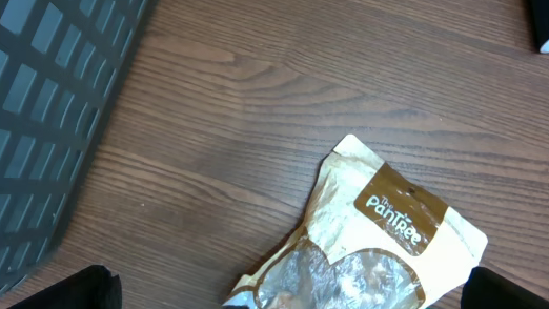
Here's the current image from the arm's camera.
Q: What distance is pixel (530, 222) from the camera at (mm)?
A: Approximately 322 millimetres.
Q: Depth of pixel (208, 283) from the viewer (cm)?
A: Depth: 31.0 centimetres.
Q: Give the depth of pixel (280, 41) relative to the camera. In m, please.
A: About 0.344 metres.
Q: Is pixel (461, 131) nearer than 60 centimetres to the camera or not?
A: yes
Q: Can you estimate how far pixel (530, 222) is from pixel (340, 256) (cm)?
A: It's about 20.0 centimetres.
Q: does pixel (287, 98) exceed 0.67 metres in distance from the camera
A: no
